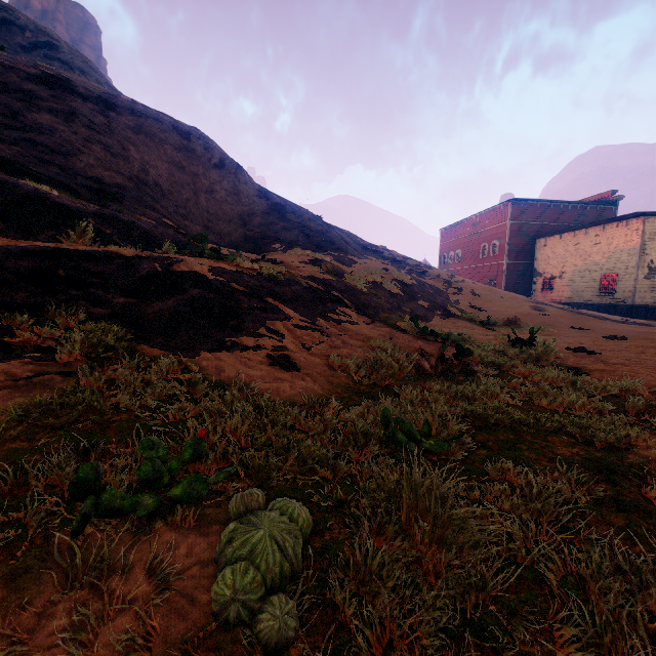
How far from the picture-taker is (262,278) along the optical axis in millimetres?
6801

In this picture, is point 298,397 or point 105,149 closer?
point 298,397

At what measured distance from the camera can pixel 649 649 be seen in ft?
3.45

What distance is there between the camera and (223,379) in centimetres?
335

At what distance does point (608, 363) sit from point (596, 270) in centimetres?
2561

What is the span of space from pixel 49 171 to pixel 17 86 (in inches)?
185

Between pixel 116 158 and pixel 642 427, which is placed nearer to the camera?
pixel 642 427

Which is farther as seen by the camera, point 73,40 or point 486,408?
point 73,40

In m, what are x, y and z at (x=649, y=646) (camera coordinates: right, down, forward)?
(1.09, 1.08, 1.12)

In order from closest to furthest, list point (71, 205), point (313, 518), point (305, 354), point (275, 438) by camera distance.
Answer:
point (313, 518) → point (275, 438) → point (305, 354) → point (71, 205)

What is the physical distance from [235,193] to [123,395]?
1663 centimetres

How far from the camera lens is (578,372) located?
5605mm

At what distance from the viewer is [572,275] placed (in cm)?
2817

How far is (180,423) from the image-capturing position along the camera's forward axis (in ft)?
8.12

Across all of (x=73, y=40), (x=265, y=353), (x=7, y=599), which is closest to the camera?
(x=7, y=599)

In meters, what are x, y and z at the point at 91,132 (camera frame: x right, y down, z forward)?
(-7.95, -6.57, 11.03)

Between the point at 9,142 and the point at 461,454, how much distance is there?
464 inches

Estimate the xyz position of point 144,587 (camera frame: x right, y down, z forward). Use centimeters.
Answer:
(-74, 104, 131)

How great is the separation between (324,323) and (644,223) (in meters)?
28.0

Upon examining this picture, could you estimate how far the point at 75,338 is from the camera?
10.3 feet

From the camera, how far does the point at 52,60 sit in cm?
2200

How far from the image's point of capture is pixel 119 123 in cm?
1272

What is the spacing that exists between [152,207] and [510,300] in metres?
18.3
